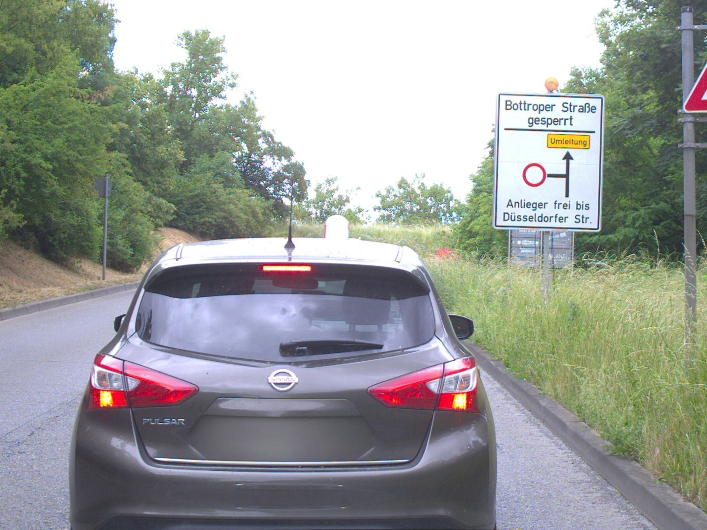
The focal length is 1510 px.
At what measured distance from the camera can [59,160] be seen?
110 ft

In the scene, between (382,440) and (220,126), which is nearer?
(382,440)

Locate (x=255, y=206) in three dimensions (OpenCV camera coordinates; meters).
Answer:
(-4.78, -2.81, 73.92)

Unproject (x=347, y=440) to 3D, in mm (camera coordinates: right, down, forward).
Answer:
(-22, 671, 5851)

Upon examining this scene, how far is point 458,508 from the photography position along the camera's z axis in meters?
5.81

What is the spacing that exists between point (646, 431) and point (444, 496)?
13.9ft

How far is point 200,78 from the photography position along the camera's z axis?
77.0 meters

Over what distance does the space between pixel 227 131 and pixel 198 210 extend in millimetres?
7022

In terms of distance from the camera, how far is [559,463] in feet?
34.9

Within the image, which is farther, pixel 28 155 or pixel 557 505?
pixel 28 155

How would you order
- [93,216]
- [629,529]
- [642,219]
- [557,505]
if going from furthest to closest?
[93,216] > [642,219] > [557,505] > [629,529]

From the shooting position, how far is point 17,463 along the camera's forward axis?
1005cm

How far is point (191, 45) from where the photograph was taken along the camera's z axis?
78.4 meters

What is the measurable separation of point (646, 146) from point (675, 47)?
12.0 feet

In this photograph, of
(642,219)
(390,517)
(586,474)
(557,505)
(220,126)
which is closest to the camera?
(390,517)

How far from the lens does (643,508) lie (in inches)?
344

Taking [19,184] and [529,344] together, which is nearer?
[529,344]

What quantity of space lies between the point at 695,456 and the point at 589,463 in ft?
7.09

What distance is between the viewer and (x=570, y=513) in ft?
28.0

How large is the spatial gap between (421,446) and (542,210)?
1654 centimetres

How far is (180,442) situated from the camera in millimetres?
5854

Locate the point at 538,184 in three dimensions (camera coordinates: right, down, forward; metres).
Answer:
(2.72, -1.17, 22.15)

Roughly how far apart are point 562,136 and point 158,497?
17.1 metres
